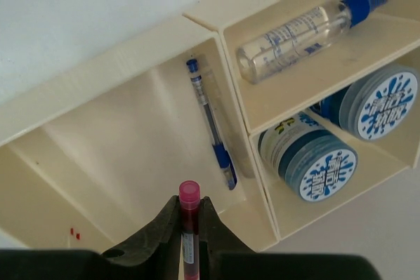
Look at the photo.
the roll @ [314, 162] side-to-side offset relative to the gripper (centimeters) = right: 10
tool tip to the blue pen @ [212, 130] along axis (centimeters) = 11
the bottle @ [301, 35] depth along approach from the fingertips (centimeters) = 13
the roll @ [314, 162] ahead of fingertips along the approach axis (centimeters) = 7
